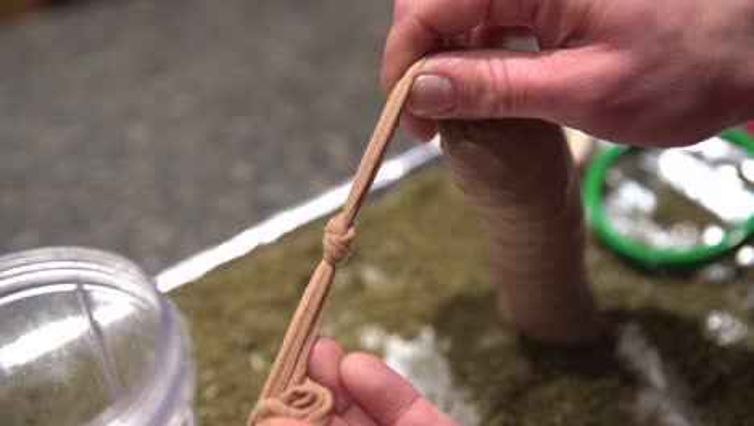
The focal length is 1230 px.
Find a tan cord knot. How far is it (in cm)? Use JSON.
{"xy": [337, 241], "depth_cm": 36.5}
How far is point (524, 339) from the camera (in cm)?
45.9
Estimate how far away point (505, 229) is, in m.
0.405
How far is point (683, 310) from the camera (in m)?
0.459
